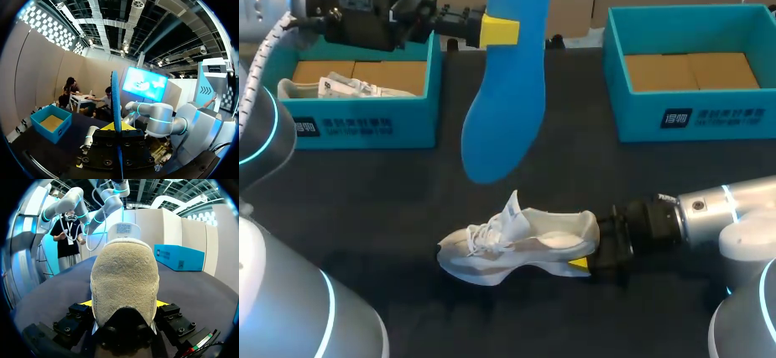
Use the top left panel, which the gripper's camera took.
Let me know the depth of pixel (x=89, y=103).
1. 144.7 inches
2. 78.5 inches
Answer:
2
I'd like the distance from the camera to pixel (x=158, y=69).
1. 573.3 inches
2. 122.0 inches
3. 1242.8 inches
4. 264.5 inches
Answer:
4
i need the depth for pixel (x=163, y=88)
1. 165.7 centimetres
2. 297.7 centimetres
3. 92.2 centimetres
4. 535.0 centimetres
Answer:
1
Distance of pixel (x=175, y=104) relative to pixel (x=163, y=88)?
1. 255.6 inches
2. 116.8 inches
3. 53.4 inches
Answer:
3
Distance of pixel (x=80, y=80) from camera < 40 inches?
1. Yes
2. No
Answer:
2
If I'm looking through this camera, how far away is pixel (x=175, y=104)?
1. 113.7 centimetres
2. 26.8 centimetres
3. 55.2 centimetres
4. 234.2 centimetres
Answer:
4
